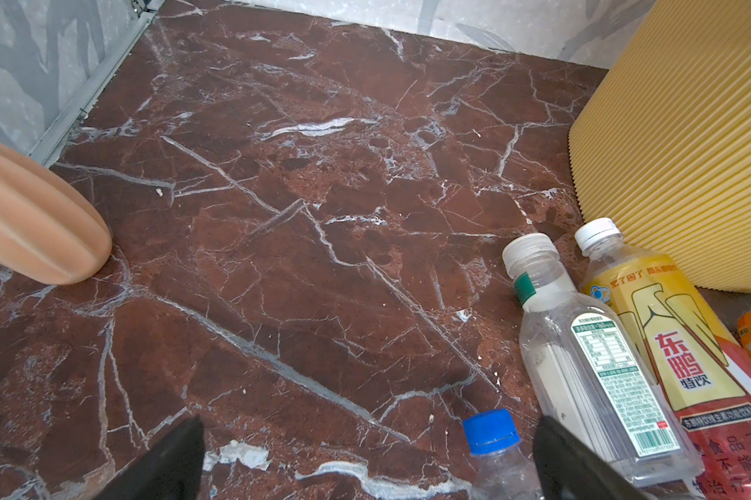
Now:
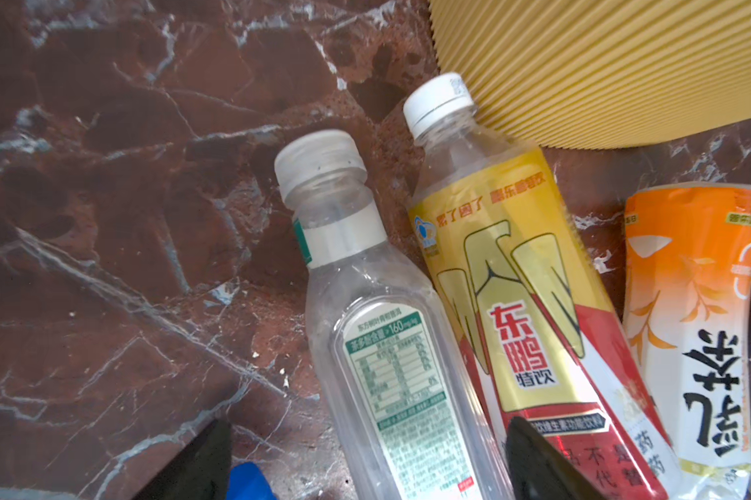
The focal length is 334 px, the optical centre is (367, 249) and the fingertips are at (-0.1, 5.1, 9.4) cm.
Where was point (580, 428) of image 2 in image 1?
[738, 417]
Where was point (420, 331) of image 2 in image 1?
[615, 330]
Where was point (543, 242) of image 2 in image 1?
[684, 298]
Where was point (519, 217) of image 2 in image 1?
[666, 283]
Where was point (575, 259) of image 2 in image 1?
[708, 312]
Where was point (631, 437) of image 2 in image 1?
out of view
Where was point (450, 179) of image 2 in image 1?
[616, 262]
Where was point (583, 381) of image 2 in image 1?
[732, 382]
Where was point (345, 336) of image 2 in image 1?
[571, 323]
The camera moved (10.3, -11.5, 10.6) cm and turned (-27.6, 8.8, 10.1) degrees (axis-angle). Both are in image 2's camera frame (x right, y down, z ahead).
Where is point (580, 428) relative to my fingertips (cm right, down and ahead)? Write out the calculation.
In image 1: (738, 417)
Lens distortion: small
Corrected for the turn = (738, 417) rotated by (27.6, -8.8, -10.1) degrees = (628, 185)
Disparity in y = 185 - 428 = -243 px
Pixels from centre = 185 - 249 = -64 px
Depth = (focal length · move down - pixels from centre · move ahead) / disparity = (334 · (-11.5) - (-64) · 10.6) / (-243) = (-3841 - (-678.4)) / (-243) = -3162.6 / (-243) = 13.0 cm
Right of the camera ≈ 8.3 cm
Down from the camera ≈ 6.6 cm
Offset = (right, down, depth) - fingertips = (8.3, 6.6, 13.0) - (-0.1, 5.1, 9.4) = (8.4, 1.5, 3.6) cm
Between the fingers? no
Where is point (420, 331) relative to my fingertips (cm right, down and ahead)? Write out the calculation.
In image 1: (615, 330)
Lens distortion: small
Corrected for the turn = (615, 330) rotated by (27.6, -8.8, -10.1) degrees = (544, 128)
Disparity in y = 128 - 331 = -203 px
Pixels from centre = 128 - 249 = -121 px
Depth = (focal length · move down - pixels from centre · move ahead) / disparity = (334 · (-11.5) - (-121) · 10.6) / (-203) = (-3841 - (-1282.6)) / (-203) = -2558.4 / (-203) = 12.6 cm
Right of the camera ≈ 2.0 cm
Down from the camera ≈ 2.9 cm
Offset = (right, down, depth) - fingertips = (2.0, 2.9, 12.6) - (-0.1, 5.1, 9.4) = (2.1, -2.2, 3.2) cm
Between the fingers? no
